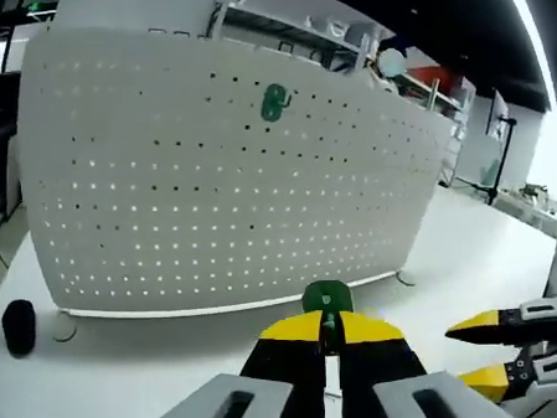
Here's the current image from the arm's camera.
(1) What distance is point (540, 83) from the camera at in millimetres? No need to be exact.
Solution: 2273 mm.
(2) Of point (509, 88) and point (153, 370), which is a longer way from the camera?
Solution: Point (509, 88).
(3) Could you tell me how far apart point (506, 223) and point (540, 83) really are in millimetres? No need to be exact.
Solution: 3763 mm.
